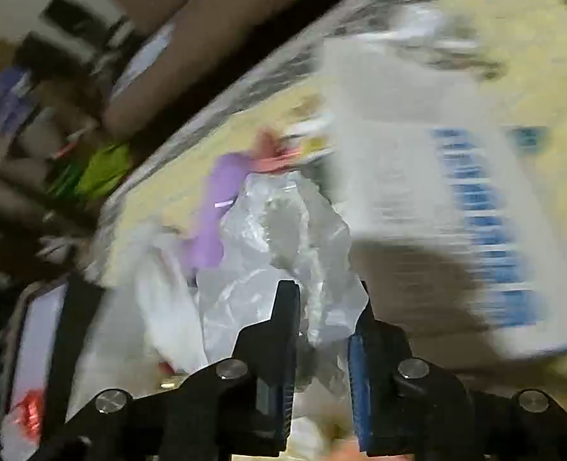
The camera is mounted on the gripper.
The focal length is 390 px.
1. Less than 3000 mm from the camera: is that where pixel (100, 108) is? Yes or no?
yes
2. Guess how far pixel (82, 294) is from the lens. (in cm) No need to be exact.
roughly 42 cm
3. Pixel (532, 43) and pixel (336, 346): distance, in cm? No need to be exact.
roughly 31 cm
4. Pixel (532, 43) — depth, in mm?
roughly 259 mm
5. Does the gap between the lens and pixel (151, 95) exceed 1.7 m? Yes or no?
no
